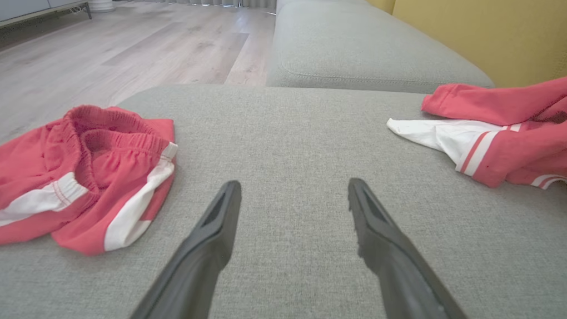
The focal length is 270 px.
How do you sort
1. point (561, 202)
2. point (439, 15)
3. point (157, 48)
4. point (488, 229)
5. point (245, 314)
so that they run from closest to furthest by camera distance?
point (245, 314)
point (488, 229)
point (561, 202)
point (439, 15)
point (157, 48)

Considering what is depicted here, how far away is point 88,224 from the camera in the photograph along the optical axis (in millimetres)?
192

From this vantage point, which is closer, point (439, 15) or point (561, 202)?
point (561, 202)

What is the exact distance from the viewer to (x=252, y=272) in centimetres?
18.2

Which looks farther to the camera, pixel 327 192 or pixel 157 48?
pixel 157 48

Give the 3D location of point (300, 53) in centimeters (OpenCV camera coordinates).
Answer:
(4.2, -26.3, 67.3)

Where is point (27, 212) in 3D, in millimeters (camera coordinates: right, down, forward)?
(-184, 38, 194)

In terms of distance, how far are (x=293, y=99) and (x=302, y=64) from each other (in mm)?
265

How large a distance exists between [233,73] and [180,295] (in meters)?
1.57

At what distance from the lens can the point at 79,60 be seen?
5.197 ft

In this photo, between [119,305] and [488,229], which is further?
[488,229]

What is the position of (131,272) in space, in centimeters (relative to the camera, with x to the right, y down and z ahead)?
(-10.1, 7.5, 18.1)

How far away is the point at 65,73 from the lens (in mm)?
1426

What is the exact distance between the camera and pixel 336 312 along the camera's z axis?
0.16 meters

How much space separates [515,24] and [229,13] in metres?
2.94

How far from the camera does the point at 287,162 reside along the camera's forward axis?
0.877 ft

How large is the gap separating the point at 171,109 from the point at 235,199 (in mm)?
310

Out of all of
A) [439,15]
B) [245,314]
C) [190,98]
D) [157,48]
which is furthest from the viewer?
[157,48]

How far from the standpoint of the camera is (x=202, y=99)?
39.2cm

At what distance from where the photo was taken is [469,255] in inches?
7.47

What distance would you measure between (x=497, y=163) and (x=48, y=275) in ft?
1.17

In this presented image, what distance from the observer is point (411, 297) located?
0.06 meters
